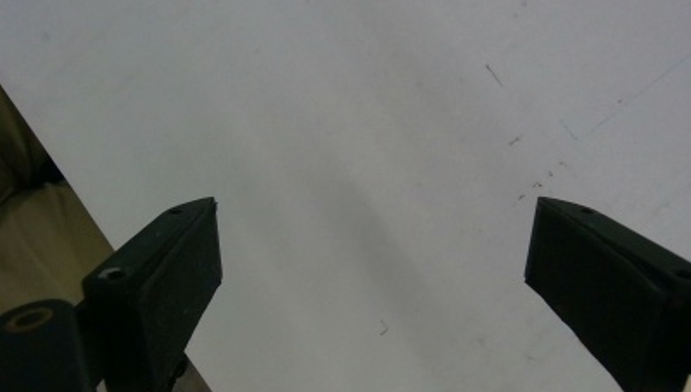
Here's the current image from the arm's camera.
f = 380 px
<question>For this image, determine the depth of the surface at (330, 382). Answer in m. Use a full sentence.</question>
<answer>The depth of the surface at (330, 382) is 0.209 metres.</answer>
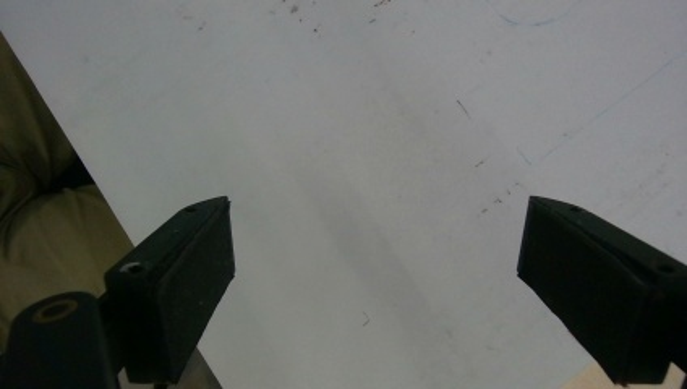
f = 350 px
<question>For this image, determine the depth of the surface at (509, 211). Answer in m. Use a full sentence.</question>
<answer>The depth of the surface at (509, 211) is 0.234 metres.</answer>
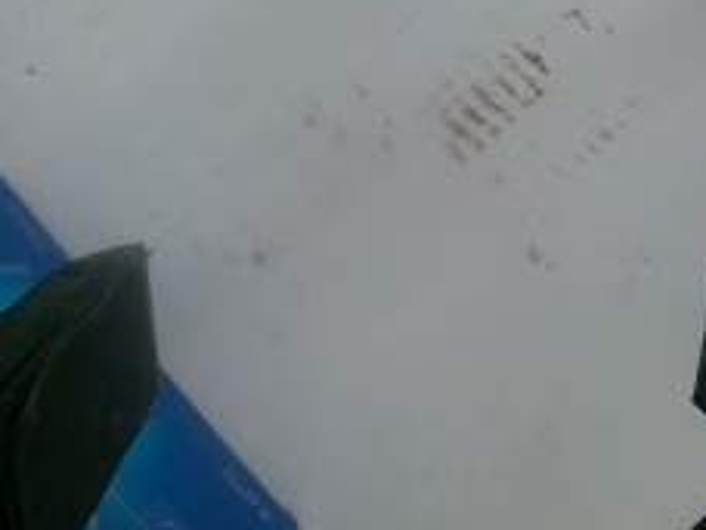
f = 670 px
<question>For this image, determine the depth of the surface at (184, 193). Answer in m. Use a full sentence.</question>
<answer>The depth of the surface at (184, 193) is 0.352 metres.</answer>
